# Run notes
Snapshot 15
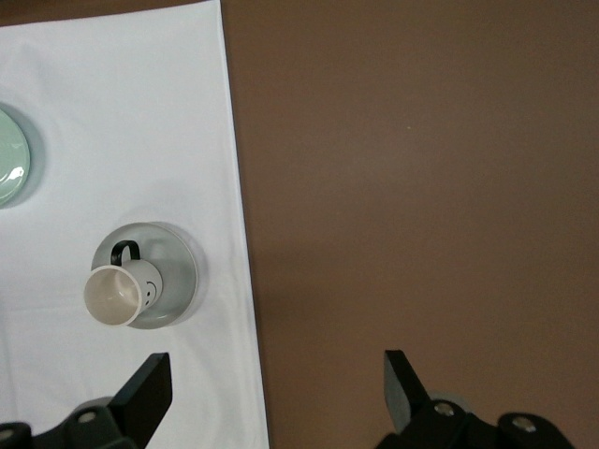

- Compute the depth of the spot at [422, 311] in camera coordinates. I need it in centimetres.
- 60.1 centimetres
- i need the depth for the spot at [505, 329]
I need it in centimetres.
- 59.6 centimetres
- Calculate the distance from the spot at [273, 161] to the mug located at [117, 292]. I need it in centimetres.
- 35.1 centimetres
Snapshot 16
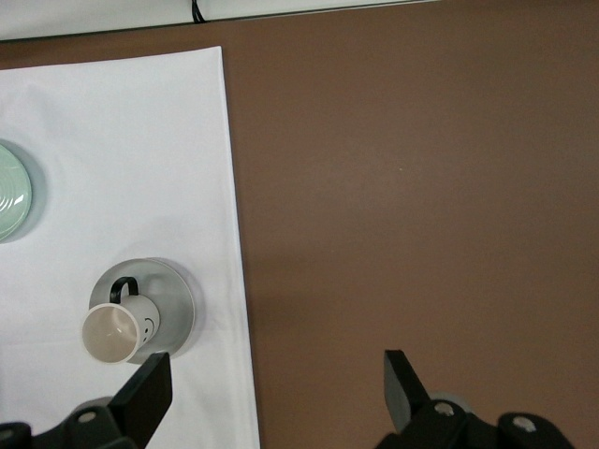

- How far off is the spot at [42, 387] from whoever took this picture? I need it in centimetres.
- 64.6 centimetres
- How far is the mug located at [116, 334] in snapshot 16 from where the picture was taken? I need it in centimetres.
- 62.3 centimetres
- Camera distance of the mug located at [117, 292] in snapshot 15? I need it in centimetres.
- 62.1 centimetres
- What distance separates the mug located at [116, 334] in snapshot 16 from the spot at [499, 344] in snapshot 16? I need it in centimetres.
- 65.7 centimetres
